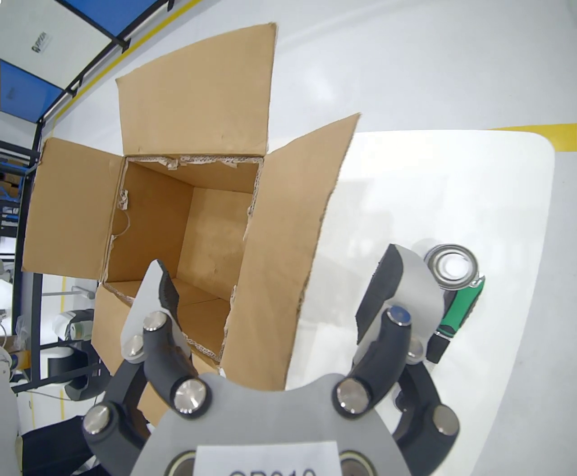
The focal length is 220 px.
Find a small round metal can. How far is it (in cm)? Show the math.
Position in the image: (453, 267)
Opposite edges: (441, 244), (466, 287)
Apparent size = sqrt((466 - 441)^2 + (287 - 244)^2) = 50 px
True size: about 4.3 cm
Depth = focal length * true size / apparent size = 220 * 4.3 / 50 = 18.9 cm
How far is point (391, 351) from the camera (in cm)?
6.7
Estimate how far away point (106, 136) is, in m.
2.048
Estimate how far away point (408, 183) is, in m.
0.296
